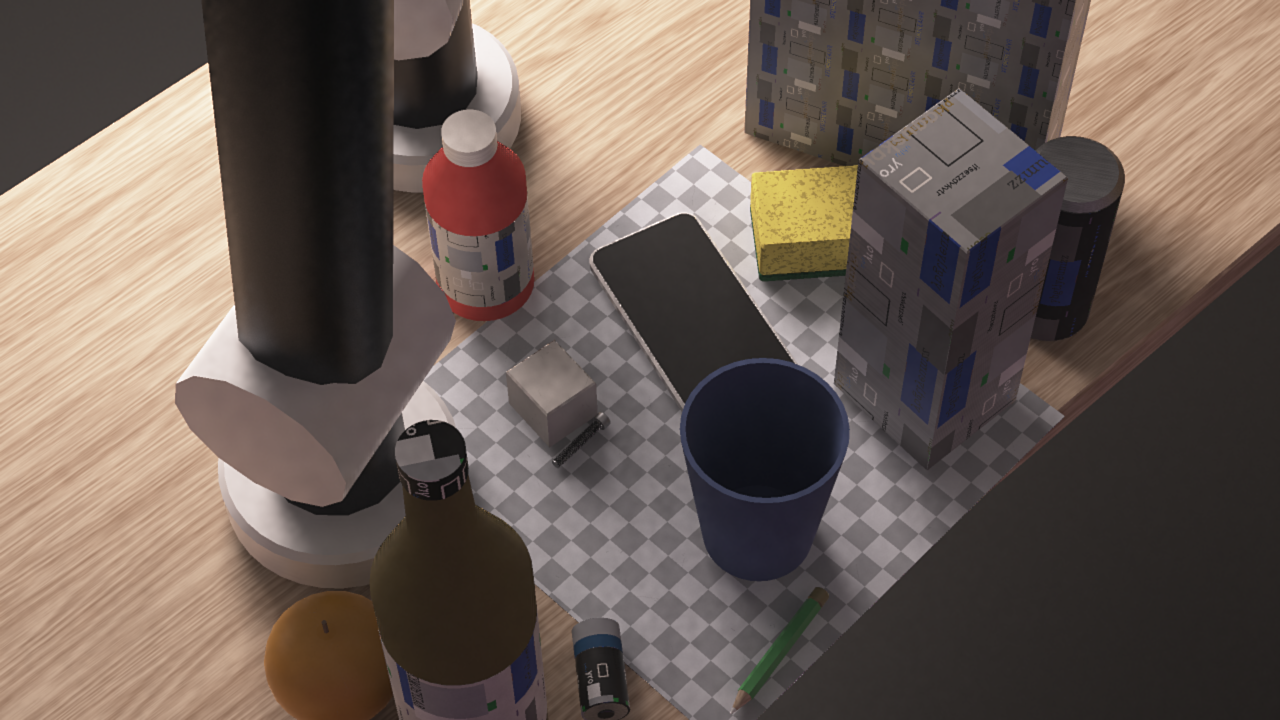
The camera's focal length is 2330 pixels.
How far is point (961, 667) from point (833, 4) (m)? Roughly is fine.
Answer:
As the crow flies, point (961, 667) to point (833, 4) is 0.9 metres.
Checking: how far is point (751, 2) from my camera right now (m)? Roughly is fine.
Answer:
Point (751, 2) sits 1.4 metres from the camera.
What's the distance between the sponge at (802, 222) and the bolt at (582, 439) (m)? Roughly is fine.
Answer:
The estimated distance from the bolt at (582, 439) to the sponge at (802, 222) is 0.2 metres.
Is the box at (944, 275) located more distant from the camera compared to point (480, 42)? Yes or no?
Answer:
no
Say the depth of point (961, 667). Answer in m. Roughly is fine.
Answer:
Seen from the camera, point (961, 667) lies at a depth of 2.0 metres.
How far is the bottle at (478, 220) from me, looking through this camera (m)? Roughly is fine.
Answer:
The camera's distance to the bottle at (478, 220) comes out to 1.3 metres.
Figure out whether point (200, 60) or the sponge at (802, 222) is nearer the camera.
Answer:
In the comparison between the sponge at (802, 222) and point (200, 60), the closer to the camera is the sponge at (802, 222).
Compared with point (290, 12), is the bolt at (582, 439) closer to the camera? Yes or no?
Answer:
no
